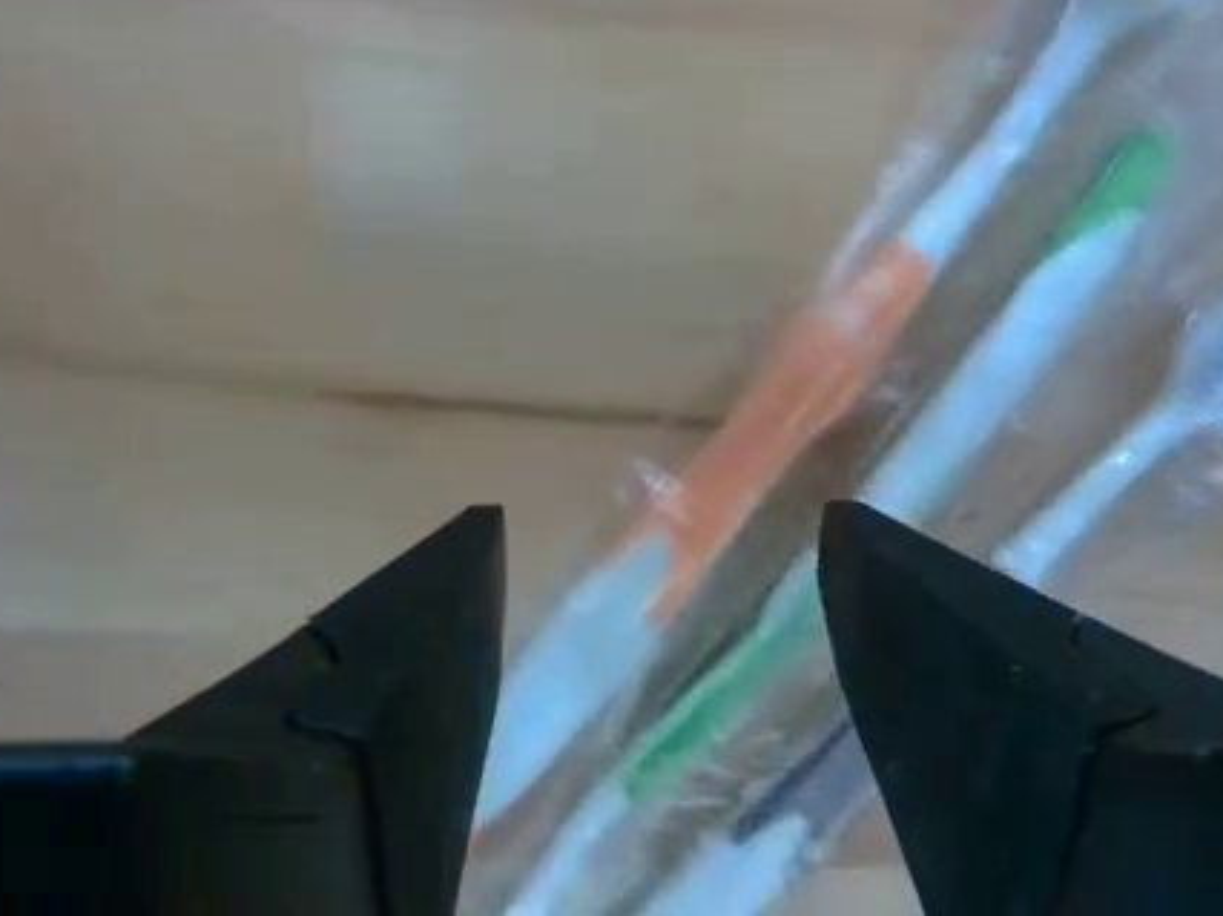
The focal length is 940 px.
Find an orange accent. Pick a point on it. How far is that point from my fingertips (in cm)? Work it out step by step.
Where the fingertips would meet: at (684, 556), depth ≈ 10.9 cm
Orange accent: at (813, 380), depth ≈ 13.3 cm
Ahead = object depth - fingertip depth = 13.3 - 10.9 = 2.4 cm
Right of the fingertips ≈ 2.1 cm
Down from the fingertips ≈ -2.1 cm
Total distance = √(ahead² + right² + down²) = √(2.4² + 2.1² + (-2.1)²) = 3.8 cm
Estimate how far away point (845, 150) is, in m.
0.122
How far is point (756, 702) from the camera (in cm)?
15.0
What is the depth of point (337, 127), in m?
0.117
